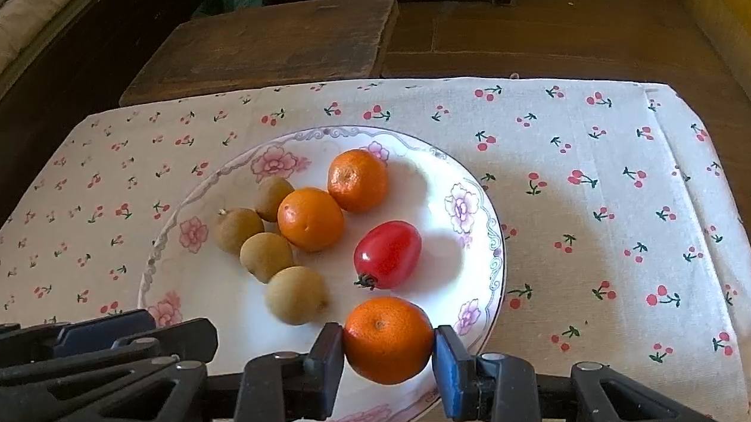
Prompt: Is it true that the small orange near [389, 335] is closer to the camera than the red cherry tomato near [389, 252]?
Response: Yes.

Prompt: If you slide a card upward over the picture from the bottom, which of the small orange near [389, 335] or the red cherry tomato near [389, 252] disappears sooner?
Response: The small orange.

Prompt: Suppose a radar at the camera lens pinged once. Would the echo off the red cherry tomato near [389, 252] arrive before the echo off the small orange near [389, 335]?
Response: No.

